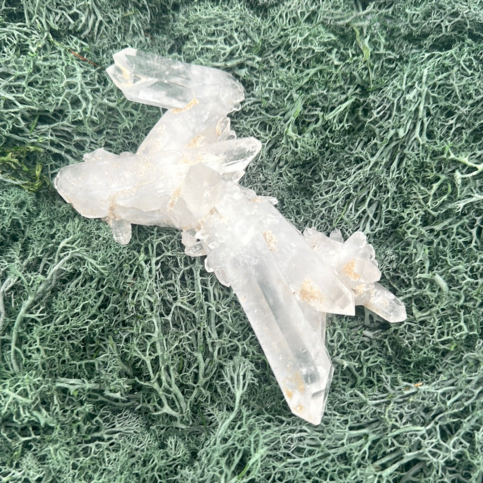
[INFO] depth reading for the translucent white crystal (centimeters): 20.2
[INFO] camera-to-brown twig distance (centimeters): 21.8
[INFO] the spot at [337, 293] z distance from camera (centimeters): 20.1
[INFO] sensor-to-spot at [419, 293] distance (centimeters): 20.6
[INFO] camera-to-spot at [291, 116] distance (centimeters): 21.8
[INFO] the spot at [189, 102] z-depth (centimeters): 21.2
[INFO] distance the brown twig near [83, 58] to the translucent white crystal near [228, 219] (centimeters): 7.4
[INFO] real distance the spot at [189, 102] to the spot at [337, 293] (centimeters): 7.6
